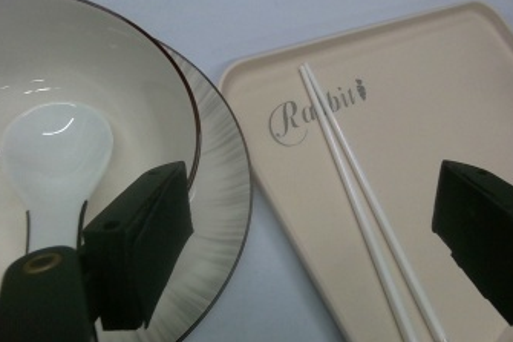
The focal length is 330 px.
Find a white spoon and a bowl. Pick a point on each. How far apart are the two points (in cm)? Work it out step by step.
White spoon: at (52, 157), depth ~ 17.2 cm
Bowl: at (69, 68), depth ~ 15.8 cm
Gap in the image plane ~ 4.6 cm
Depth gap = 17.2 - 15.8 = 1.4 cm
Total distance = sqrt(gap in the image plane**2 + depth gap**2) = sqrt(4.6**2 + 1.4**2) = 4.8 cm
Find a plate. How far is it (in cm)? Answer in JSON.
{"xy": [222, 206], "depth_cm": 17.7}
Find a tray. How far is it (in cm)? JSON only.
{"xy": [444, 74], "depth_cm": 32.4}
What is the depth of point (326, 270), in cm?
20.3
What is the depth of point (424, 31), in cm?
33.8
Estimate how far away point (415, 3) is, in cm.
35.6
